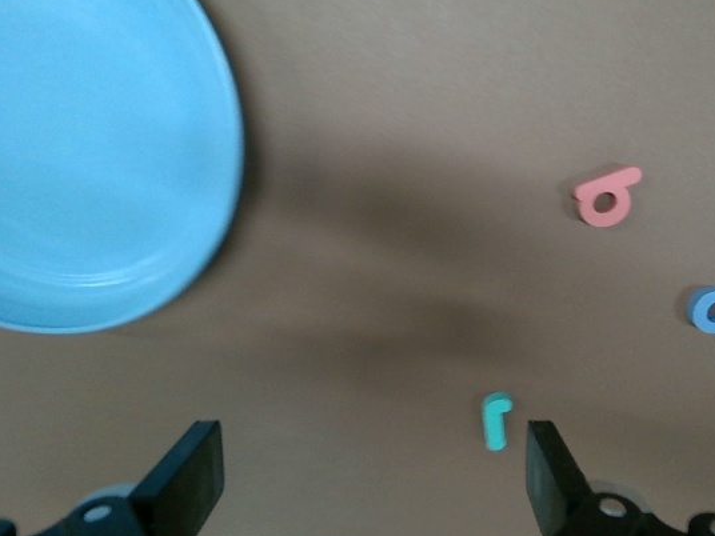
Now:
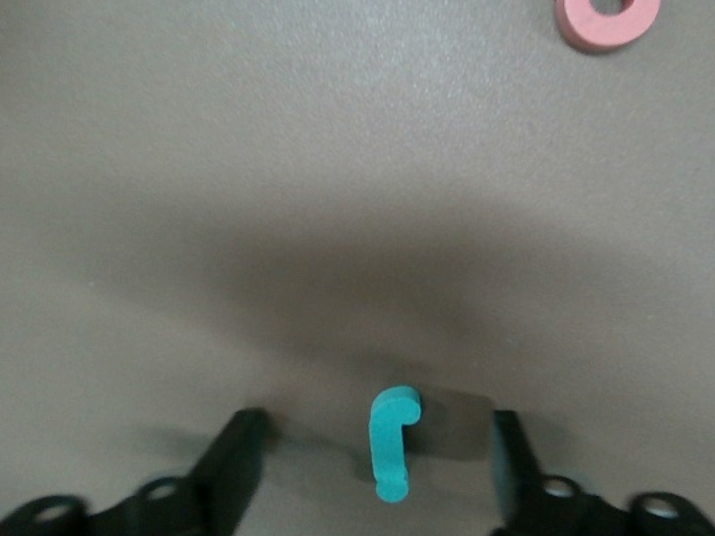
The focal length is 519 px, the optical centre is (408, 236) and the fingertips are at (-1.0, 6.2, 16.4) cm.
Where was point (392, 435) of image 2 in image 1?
[496, 417]
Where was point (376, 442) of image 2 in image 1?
[487, 420]
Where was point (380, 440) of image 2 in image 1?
[489, 420]
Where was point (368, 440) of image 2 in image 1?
[483, 419]
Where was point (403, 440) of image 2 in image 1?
[502, 419]
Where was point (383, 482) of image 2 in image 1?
[490, 440]
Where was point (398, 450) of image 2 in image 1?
[499, 424]
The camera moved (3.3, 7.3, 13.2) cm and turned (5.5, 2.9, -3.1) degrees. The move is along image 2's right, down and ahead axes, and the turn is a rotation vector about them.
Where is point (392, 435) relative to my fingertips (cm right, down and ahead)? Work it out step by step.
In image 1: (496, 417)
Lens distortion: small
With the camera's turn undone = (496, 417) rotated by (-5.5, -2.9, 3.1) degrees = (461, 477)
Disparity in x = 461 - 392 = 69 px
Pixels from centre = 461 - 408 = 53 px
Depth = (focal length * move right - pixels from centre * move ahead) / disparity = (519 * 3.3 - 53 * 13.2) / 69 = (1712.7 - 699.6) / 69 = 1013.1 / 69 = 14.7 cm
Right of the camera = (x - centre x) * depth / focal length = (392 - 408) * 14.7 / 519 = -0.5 cm
Down from the camera = (y - centre y) * depth / focal length = (435 - 236) * 14.7 / 519 = 5.6 cm
Offset = (right, down, depth) - fingertips = (-0.5, 5.6, 14.7) - (-1.0, 6.2, 16.4) = (0.5, -0.6, -1.7) cm
Between the fingers? yes
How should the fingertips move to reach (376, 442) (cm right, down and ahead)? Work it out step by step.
In image 1: (487, 420)
Lens distortion: small
With the camera's turn undone = (487, 420) rotated by (-5.5, -2.9, 3.1) degrees = (451, 480)
Disparity in x = 451 - 376 = 75 px
Pixels from centre = 451 - 408 = 43 px
Depth = (focal length * move right - pixels from centre * move ahead) / disparity = (519 * 3.3 - 43 * 13.2) / 75 = (1712.7 - 567.6) / 75 = 1145.1 / 75 = 15.3 cm
Right of the camera = (x - centre x) * depth / focal length = (376 - 408) * 15.3 / 519 = -0.9 cm
Down from the camera = (y - centre y) * depth / focal length = (442 - 236) * 15.3 / 519 = 6.1 cm
Offset = (right, down, depth) - fingertips = (-0.9, 6.1, 15.3) - (-1.0, 6.2, 16.4) = (0.1, -0.1, -1.1) cm
Between the fingers? yes
